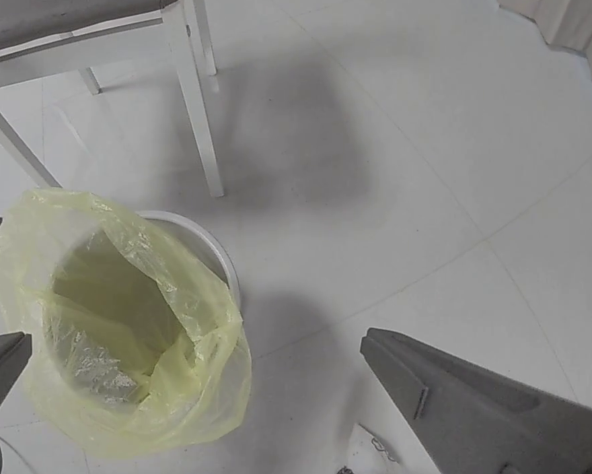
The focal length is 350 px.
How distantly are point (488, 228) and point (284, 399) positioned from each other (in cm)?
48.7

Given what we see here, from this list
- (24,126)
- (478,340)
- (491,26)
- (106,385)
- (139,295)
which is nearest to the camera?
(106,385)

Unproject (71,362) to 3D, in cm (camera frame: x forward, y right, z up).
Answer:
(31.8, -22.7, -14.6)

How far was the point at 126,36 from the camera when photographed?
12.62 inches

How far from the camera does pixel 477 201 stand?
704mm

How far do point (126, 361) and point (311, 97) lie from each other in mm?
683

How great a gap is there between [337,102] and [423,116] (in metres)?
0.204

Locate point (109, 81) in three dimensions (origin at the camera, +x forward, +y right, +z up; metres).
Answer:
(0.801, -0.503, 0.425)

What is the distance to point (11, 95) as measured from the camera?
0.772 m

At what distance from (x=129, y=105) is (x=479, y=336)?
2.967 feet

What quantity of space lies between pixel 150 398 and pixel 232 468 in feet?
0.928

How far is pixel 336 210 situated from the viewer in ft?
2.232

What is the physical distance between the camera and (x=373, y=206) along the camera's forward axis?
68.8 centimetres

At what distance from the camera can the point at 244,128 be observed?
74.9 cm

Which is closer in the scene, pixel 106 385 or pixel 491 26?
pixel 106 385

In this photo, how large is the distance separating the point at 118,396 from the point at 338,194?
0.519 m

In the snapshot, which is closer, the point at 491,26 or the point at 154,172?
the point at 154,172

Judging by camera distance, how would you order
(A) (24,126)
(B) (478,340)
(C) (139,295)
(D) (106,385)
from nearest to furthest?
(D) (106,385)
(C) (139,295)
(B) (478,340)
(A) (24,126)

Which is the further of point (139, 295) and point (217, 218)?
point (217, 218)

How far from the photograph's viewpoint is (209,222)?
0.656 m

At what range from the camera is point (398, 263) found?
0.646 meters

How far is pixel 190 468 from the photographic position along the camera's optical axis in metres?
0.491

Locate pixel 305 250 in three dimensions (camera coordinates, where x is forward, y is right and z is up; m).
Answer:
(0.647, 0.017, -0.024)
